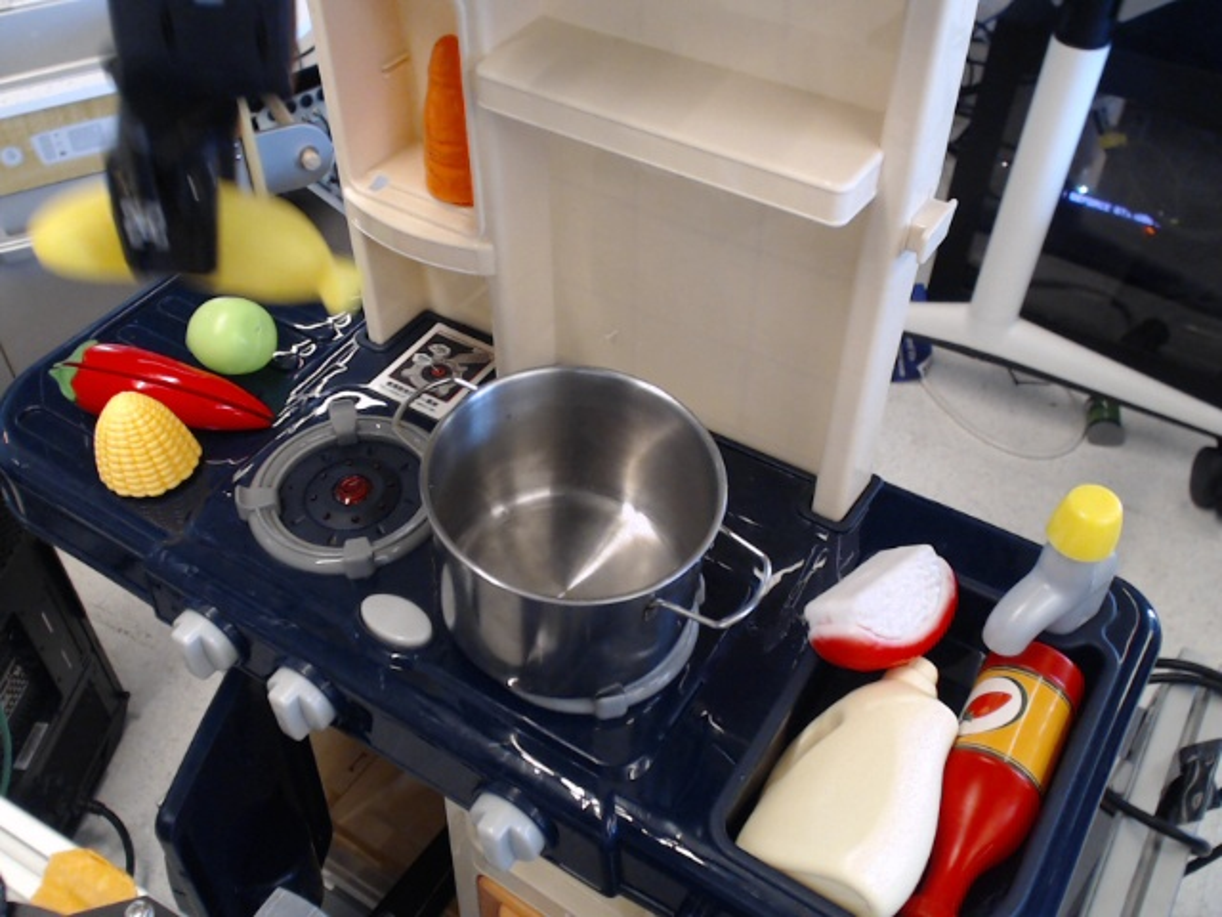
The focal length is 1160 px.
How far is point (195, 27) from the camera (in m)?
0.310
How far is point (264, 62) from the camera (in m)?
0.319
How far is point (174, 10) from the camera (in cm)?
30.5
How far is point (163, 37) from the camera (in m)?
0.310
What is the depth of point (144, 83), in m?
0.319
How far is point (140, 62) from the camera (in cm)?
31.5
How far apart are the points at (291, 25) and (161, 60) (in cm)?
3.7
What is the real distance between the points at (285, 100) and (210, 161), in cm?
2.7
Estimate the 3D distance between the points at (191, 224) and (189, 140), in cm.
3.2
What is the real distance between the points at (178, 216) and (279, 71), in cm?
4.9
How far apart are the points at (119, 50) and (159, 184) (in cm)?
4.0
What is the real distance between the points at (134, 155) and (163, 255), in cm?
5.7
